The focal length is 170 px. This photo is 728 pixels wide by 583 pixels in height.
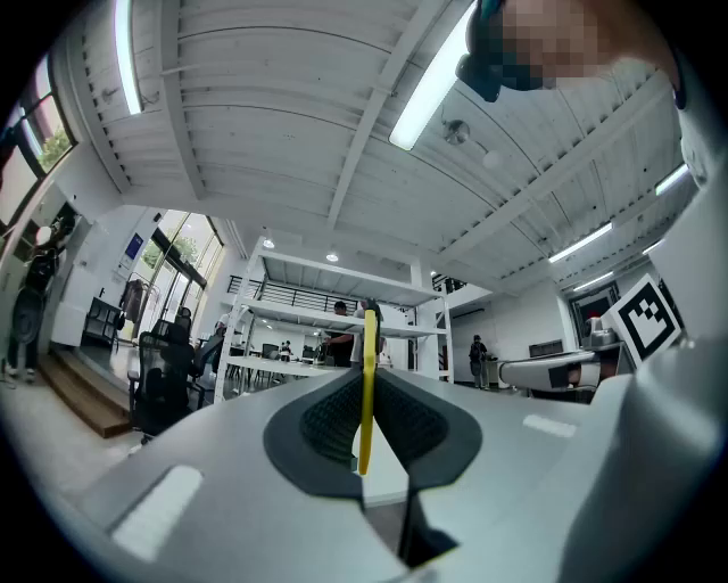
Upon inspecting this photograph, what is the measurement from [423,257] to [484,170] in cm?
149.3

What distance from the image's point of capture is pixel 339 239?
2231 mm

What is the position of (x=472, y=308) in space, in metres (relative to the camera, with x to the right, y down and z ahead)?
(3.395, 0.606, 5.028)

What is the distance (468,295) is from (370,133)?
442.3cm

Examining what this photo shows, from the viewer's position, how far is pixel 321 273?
1547mm

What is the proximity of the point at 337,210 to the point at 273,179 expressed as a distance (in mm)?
825

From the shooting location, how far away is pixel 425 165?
1442mm

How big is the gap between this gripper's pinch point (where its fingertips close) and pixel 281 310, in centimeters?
120.8

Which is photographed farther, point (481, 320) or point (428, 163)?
point (481, 320)

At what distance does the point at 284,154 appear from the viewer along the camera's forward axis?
1364mm

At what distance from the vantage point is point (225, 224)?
14.391ft

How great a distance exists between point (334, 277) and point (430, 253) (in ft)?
5.938

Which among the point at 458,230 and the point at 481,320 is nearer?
the point at 458,230

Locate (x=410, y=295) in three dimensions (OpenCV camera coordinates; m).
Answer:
(0.480, 0.070, 1.882)

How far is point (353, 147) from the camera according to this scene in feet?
3.994

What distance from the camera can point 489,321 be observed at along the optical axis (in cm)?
460.3

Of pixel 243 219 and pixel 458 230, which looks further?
pixel 458 230

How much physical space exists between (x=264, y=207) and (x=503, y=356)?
250.58 inches

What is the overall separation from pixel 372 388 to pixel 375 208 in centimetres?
220.5

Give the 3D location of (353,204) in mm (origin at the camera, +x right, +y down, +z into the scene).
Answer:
(-166, -1036, 1981)

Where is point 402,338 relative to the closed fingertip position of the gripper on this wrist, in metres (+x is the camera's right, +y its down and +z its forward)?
(0.440, 0.577, 2.011)

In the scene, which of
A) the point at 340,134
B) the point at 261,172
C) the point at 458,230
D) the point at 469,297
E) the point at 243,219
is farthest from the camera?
the point at 469,297

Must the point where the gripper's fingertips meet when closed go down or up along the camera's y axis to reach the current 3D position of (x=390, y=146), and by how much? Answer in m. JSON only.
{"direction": "up", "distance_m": 1.356}

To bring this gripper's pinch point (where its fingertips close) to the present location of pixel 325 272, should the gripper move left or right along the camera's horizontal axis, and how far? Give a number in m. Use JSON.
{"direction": "left", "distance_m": 0.376}

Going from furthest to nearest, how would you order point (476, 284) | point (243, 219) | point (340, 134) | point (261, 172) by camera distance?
point (476, 284), point (243, 219), point (261, 172), point (340, 134)

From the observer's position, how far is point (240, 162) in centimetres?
137.1

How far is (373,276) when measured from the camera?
1.553 m
